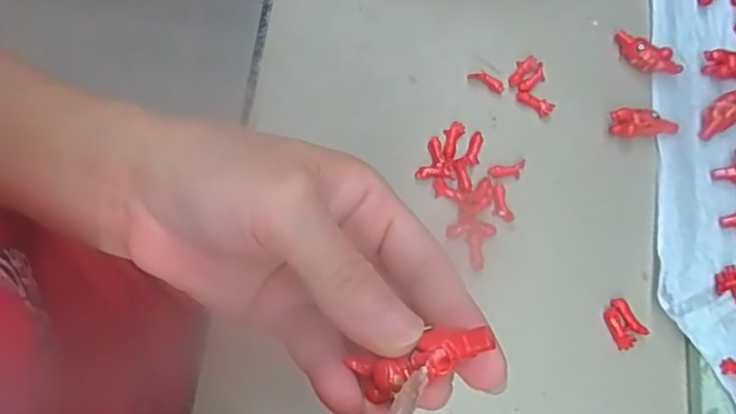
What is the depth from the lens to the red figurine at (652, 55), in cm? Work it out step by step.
Edge pixels: (615, 43), (682, 68)
True size parallel to the image plane ≈ 4.6 cm
Size in the image = √((682 − 615)² + (68 − 43)²) = 72 px
Focal length ≈ 610 px
Depth = focal length × true size / size in the image = 610 × 4.6 / 72 = 39.0 cm
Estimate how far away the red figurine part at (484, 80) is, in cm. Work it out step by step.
Edge pixels: (469, 73), (504, 90)
True size parallel to the image plane ≈ 2.5 cm
Size in the image = √((504 − 469)² + (90 − 73)²) = 39 px
Depth = focal length × true size / size in the image = 610 × 2.5 / 39 = 39.1 cm
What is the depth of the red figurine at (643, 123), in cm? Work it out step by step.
Edge pixels: (608, 125), (677, 125)
True size parallel to the image plane ≈ 4.3 cm
Size in the image = 677 − 608 = 69 px
Depth = focal length × true size / size in the image = 610 × 4.3 / 69 = 38.0 cm
